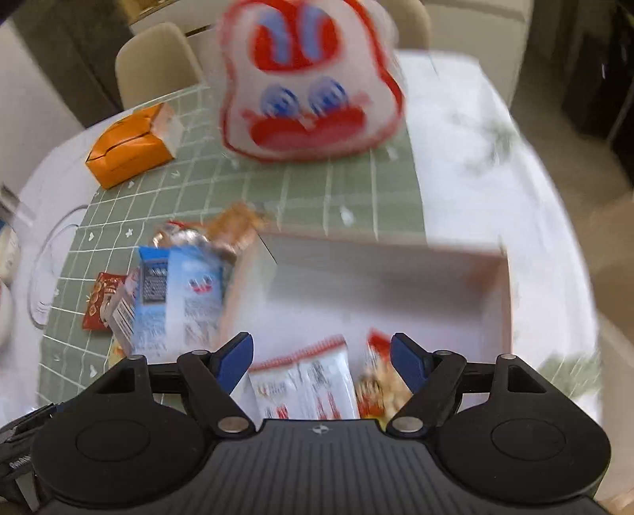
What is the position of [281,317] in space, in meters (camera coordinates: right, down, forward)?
(-0.033, 0.043, 0.253)

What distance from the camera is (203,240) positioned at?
0.977ft

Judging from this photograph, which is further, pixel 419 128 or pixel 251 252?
pixel 419 128

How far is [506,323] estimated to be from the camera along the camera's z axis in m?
0.17

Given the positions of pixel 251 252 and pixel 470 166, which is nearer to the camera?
pixel 251 252

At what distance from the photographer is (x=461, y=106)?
13.24 inches

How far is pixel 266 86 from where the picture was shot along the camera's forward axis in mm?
241

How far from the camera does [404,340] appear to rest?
4.60 inches

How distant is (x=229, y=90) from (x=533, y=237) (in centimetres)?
34.3

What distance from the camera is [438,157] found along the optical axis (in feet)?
1.00

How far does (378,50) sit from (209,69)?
17.8 cm

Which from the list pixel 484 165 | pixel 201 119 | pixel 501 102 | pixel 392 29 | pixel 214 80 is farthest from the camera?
pixel 201 119

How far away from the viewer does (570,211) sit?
102.7cm

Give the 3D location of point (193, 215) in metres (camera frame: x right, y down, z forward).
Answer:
(-0.151, -0.063, 0.329)

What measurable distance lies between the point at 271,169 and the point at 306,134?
6.7 cm

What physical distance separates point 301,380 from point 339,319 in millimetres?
63

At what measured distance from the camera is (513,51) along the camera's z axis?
748 millimetres

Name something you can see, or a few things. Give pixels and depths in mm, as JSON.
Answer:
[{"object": "box", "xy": [380, 277], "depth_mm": 253}, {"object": "chair", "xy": [159, 63], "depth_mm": 870}]
